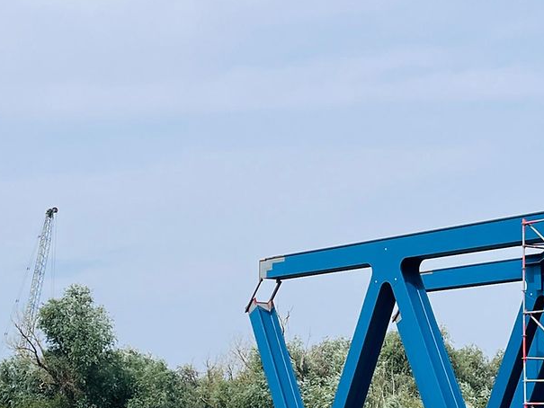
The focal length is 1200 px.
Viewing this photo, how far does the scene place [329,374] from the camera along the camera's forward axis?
56961 millimetres

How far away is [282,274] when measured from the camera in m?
24.4

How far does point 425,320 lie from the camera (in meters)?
21.1

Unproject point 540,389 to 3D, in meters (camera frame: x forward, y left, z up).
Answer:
(21.11, -4.81, -3.32)

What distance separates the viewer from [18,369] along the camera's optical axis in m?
58.4

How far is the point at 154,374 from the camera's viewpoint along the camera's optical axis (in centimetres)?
5702

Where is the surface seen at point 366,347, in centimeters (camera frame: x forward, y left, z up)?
(2257, -179, -271)

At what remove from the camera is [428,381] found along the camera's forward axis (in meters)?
20.6

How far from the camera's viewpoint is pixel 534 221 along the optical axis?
1903 cm

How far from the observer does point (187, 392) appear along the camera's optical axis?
188ft

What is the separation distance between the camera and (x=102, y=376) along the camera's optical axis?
56092 millimetres
